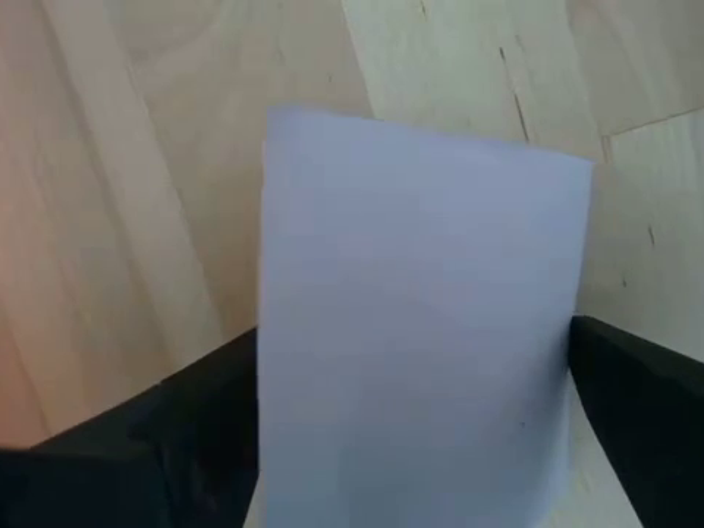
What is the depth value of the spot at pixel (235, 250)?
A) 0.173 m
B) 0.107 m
B
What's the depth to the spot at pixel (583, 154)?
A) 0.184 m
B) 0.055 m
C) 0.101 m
C
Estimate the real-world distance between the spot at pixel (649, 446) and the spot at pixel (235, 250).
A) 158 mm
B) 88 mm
B
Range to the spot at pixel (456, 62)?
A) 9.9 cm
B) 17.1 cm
A
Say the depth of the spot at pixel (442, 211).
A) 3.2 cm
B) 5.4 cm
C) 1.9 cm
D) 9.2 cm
D
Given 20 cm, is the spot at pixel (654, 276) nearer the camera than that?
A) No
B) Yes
B
